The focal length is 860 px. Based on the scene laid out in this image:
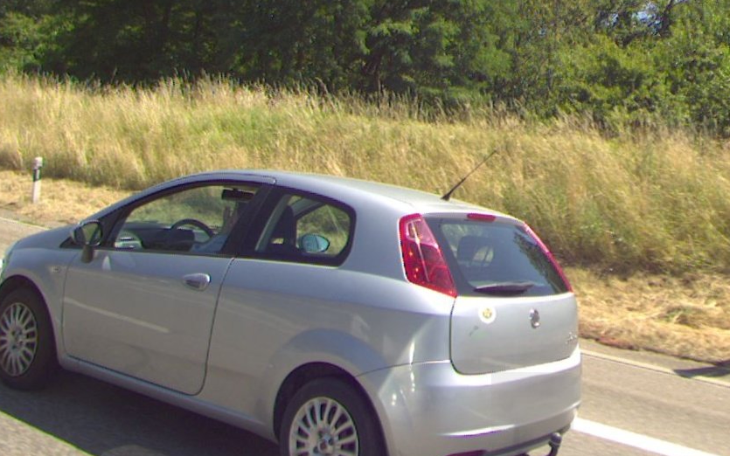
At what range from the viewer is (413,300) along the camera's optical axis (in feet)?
12.3

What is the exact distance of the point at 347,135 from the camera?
1741 centimetres

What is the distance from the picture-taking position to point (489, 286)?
4.58m

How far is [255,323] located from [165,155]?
50.6 feet

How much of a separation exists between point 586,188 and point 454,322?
10085 millimetres

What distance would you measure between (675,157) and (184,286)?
10250 millimetres

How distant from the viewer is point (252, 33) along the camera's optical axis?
3174 cm

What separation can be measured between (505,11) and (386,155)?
22.5m

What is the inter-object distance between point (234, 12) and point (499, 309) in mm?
31981

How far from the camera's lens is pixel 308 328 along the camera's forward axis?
405 centimetres

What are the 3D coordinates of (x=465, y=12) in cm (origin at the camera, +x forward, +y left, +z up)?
(3191, -377, 776)

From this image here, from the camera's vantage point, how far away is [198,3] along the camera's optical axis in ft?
114

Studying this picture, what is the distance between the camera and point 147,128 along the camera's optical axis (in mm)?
21121

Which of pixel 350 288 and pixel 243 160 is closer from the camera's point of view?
pixel 350 288

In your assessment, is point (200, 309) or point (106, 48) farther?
point (106, 48)

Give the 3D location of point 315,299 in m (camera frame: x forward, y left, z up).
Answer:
(4.12, 0.21, -0.32)

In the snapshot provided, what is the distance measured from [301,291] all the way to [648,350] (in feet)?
5.54

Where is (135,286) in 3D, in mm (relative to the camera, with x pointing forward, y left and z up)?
(4996, 1202, -297)

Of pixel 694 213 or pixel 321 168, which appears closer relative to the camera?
pixel 694 213

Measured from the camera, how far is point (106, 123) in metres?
22.2

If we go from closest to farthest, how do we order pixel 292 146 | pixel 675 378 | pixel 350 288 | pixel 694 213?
pixel 350 288 < pixel 675 378 < pixel 694 213 < pixel 292 146

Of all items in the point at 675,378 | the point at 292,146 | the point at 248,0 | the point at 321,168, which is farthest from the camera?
the point at 248,0

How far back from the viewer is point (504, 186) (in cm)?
1351
